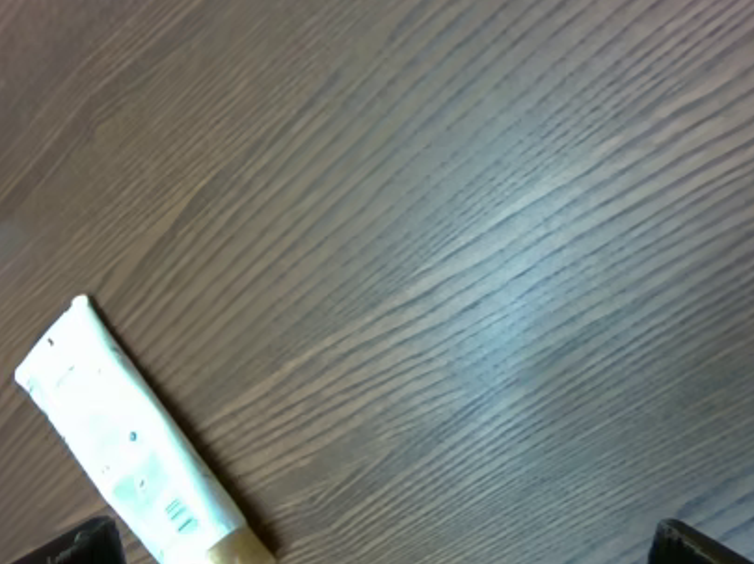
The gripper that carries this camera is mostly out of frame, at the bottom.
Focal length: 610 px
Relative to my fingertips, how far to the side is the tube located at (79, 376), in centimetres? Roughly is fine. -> left: 19
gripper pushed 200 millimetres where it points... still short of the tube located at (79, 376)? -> yep
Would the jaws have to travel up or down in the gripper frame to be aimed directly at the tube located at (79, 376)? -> down
